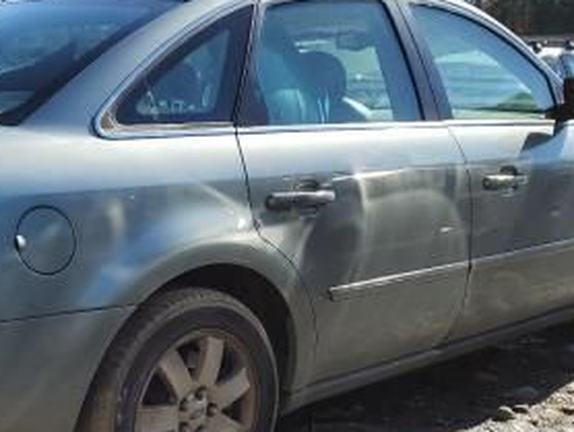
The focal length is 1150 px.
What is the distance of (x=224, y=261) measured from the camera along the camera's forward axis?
11.1ft

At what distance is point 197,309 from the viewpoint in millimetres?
3341

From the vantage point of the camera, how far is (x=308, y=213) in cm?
369

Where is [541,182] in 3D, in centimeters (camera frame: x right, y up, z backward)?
(103, 13, -483)

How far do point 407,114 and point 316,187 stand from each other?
0.71 m

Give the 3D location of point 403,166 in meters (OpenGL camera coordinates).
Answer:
(0.40, 0.17, -4.07)

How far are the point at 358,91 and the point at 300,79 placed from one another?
31 cm

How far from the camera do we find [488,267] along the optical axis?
14.8 feet

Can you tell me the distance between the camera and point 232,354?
11.6ft

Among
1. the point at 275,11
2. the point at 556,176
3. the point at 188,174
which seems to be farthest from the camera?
the point at 556,176

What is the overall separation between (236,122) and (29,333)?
1.07m

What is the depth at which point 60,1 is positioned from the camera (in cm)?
409

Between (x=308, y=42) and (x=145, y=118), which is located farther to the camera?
(x=308, y=42)

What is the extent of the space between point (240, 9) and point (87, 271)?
119 centimetres

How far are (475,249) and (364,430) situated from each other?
0.82 meters

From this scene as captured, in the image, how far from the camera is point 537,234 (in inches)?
189

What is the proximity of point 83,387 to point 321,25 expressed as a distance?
5.55ft

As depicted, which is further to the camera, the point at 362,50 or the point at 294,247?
the point at 362,50

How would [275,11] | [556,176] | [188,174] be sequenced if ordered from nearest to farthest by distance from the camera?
[188,174] < [275,11] < [556,176]

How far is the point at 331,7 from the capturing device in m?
4.21

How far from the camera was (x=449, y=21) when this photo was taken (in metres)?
4.78

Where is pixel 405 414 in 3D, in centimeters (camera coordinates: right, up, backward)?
(48, -81, -470)
